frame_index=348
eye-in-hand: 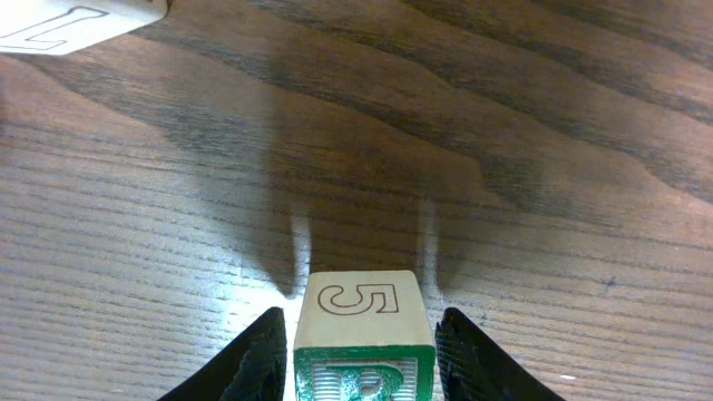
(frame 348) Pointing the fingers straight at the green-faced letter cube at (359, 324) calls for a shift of 0.0 in to the right and 0.4 in up.
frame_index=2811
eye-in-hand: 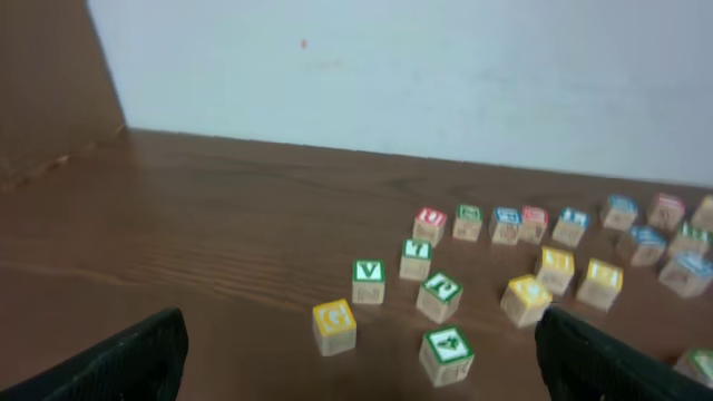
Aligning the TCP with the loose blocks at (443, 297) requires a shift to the right.
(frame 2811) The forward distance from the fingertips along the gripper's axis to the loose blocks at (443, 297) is 7.2 in.
